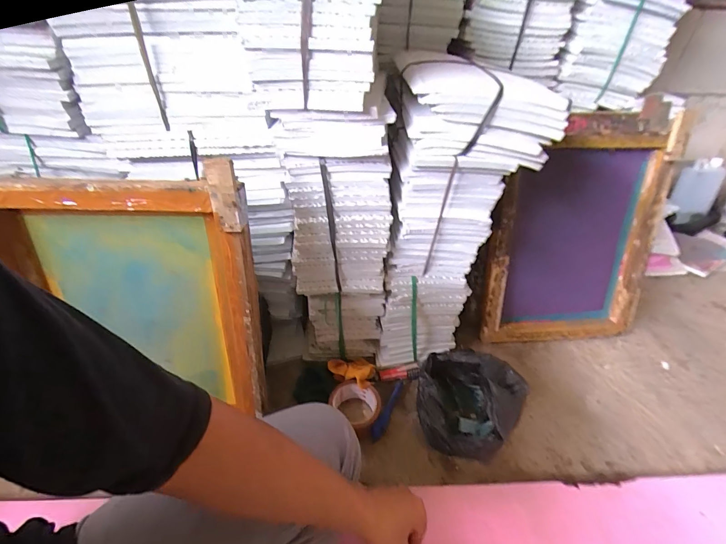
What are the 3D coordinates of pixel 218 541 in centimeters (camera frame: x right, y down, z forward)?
(-16.4, 30.7, 40.6)

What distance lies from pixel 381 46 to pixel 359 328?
0.52 m

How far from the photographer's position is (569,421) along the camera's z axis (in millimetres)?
697

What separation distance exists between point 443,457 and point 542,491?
160 millimetres

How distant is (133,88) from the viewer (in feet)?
1.62

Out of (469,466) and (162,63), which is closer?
(162,63)

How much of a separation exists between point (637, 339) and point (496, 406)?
51.5cm

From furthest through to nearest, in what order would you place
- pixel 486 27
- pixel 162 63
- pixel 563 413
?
pixel 563 413 → pixel 486 27 → pixel 162 63

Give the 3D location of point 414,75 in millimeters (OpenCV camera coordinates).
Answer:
(72, -275, 498)

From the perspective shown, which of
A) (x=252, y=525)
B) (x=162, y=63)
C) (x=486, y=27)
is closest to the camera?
(x=252, y=525)

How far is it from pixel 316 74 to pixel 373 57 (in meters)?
0.07

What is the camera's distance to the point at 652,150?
2.211ft

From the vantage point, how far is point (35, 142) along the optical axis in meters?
0.55

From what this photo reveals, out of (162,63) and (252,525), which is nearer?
(252,525)

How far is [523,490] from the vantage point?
1.887 feet

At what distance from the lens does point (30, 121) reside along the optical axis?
526 millimetres

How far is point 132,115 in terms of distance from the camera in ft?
1.70

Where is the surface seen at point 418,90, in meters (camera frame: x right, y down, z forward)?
(0.072, -0.236, 0.462)

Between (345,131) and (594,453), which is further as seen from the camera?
(594,453)

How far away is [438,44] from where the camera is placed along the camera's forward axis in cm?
61.9

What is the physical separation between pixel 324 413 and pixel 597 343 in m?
0.65

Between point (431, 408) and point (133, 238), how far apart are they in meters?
0.53

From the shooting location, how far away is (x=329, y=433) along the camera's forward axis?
0.50m
